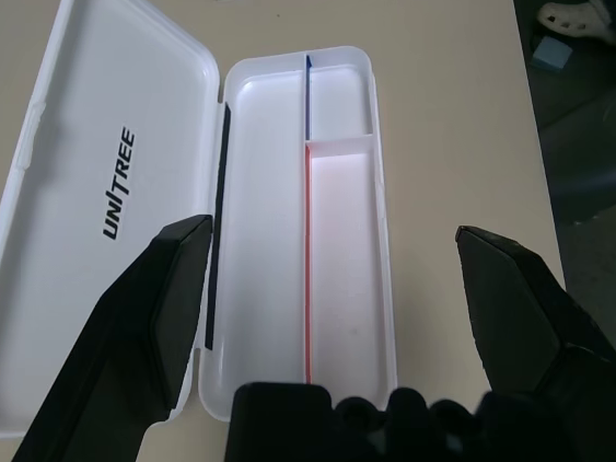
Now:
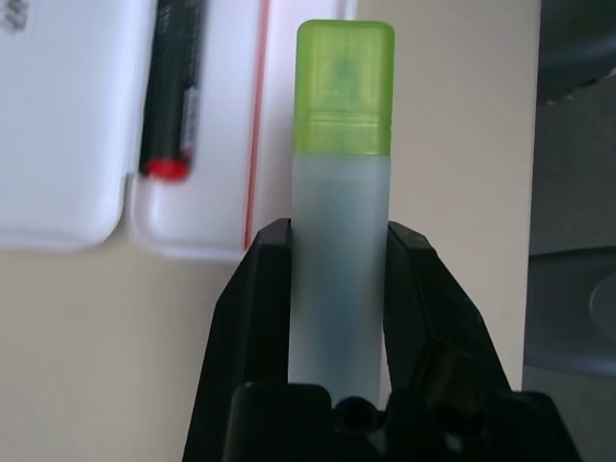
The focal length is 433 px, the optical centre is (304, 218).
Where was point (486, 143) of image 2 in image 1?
hidden
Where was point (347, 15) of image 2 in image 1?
[379, 191]
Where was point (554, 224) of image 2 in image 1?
[612, 336]
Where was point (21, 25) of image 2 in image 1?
[115, 234]
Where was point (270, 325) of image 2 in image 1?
on the gripper
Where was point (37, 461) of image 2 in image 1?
out of view
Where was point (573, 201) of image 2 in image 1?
out of view
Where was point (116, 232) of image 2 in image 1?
[184, 404]
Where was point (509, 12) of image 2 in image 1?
[521, 175]
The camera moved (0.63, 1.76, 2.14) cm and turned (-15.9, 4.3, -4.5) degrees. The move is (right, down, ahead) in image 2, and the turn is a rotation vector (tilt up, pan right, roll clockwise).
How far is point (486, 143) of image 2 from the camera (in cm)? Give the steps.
In image 1: hidden, so can't triangulate
Depth ≈ 18.0 cm
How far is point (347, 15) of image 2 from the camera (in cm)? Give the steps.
In image 1: (379, 191)
Lens distortion: small
Corrected for the turn = (379, 191) rotated by (15.9, -4.3, 4.5) degrees = (356, 71)
Disparity in y = 71 - 15 = 56 px
Pixels from centre = 71 - 218 = -147 px
Depth = (focal length × move down - pixels from centre × move ahead) / disparity = (433 × 1.76 - (-147) × 2.14) / 56 = (762.08 - (-314.58)) / 56 = 1076.66 / 56 = 19.2 cm
